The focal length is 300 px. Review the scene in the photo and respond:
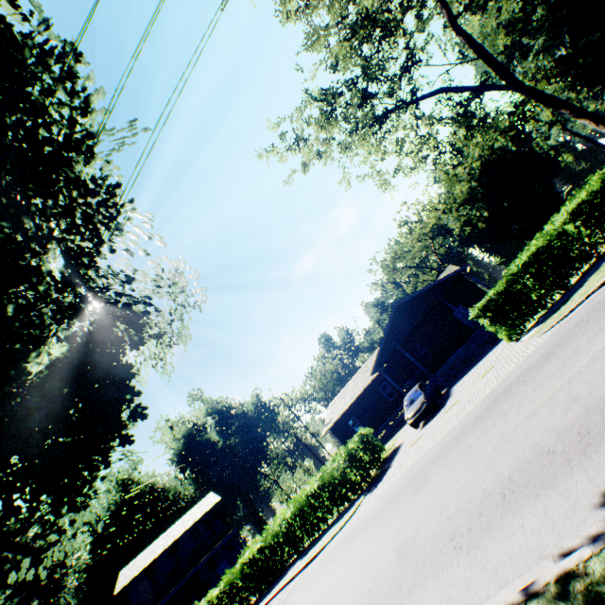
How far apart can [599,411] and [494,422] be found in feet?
12.3

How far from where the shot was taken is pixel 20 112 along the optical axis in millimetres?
7672

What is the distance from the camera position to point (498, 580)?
3.83 metres

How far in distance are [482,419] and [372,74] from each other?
19.5m

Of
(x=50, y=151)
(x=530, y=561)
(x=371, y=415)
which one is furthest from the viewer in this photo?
(x=371, y=415)

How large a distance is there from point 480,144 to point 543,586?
53336 mm

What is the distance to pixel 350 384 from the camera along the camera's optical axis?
35219 mm

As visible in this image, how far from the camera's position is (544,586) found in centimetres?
308

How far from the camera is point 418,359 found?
28.3 metres

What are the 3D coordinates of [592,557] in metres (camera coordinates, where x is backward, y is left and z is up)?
(-2.91, -2.79, -2.45)

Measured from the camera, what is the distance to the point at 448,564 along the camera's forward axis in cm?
496

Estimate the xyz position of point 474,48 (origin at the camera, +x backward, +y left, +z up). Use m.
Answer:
(-16.59, -9.41, 13.92)

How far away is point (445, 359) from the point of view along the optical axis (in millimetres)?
26938

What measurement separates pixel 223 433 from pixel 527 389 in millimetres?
76147

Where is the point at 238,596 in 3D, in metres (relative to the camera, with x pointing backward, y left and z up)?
(-17.80, 3.75, -17.32)

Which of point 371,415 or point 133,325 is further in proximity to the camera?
point 371,415

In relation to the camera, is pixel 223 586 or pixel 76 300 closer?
pixel 76 300

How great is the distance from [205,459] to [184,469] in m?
4.37

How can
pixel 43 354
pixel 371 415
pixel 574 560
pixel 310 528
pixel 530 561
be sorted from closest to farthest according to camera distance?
pixel 574 560
pixel 530 561
pixel 43 354
pixel 310 528
pixel 371 415

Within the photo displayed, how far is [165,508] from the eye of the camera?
65.1 m

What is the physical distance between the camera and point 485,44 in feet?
161

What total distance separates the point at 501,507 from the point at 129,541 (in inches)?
3034

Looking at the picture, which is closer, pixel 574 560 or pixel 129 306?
pixel 574 560
